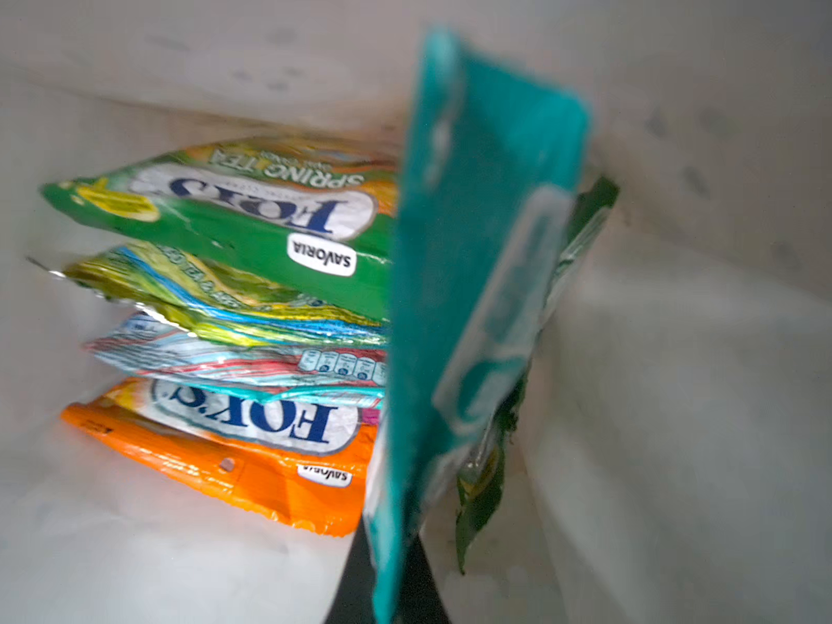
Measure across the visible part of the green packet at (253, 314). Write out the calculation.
Physical size ≈ 10.5 cm
Edges: (86, 259), (345, 345)
Size in the image = √((345 - 86)² + (345 - 259)²) = 273 px
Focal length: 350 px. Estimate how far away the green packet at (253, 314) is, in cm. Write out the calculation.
Distance = focal length × physical size / size in the image = 350 × 10.5 / 273 = 13.5 cm
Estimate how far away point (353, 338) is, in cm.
13.3
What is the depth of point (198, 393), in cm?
15.6
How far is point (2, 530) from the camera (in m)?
0.116
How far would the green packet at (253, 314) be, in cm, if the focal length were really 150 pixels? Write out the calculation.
Distance = focal length × physical size / size in the image = 150 × 10.5 / 273 = 5.8 cm
